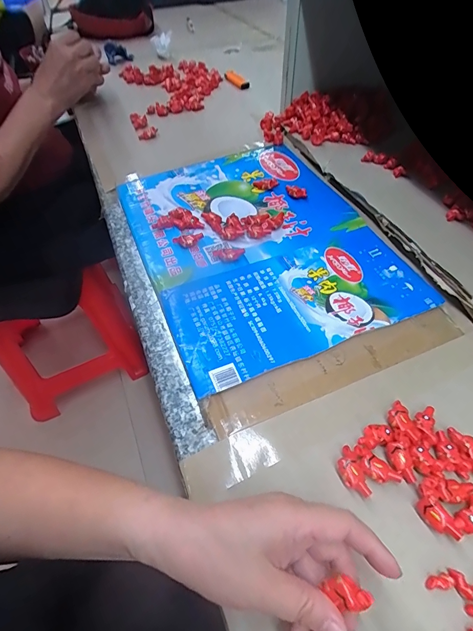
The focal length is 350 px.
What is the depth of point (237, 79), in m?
0.770
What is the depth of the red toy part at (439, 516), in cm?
26.0
